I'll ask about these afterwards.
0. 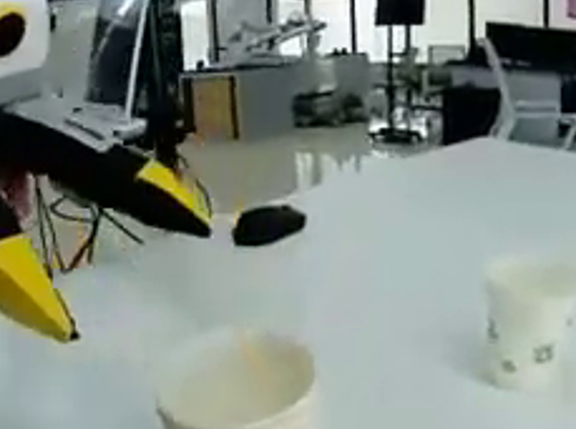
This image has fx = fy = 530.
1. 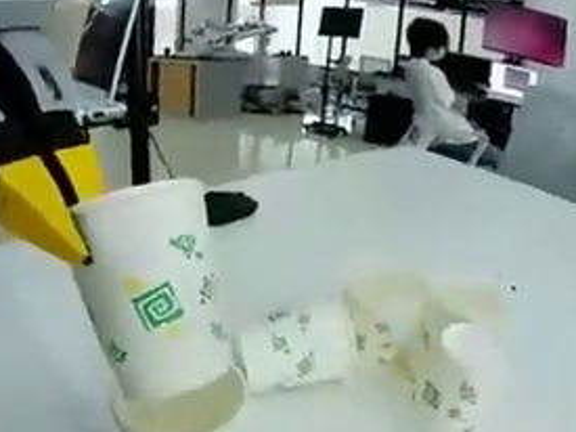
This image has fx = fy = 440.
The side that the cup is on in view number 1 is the left.
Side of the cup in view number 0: right.
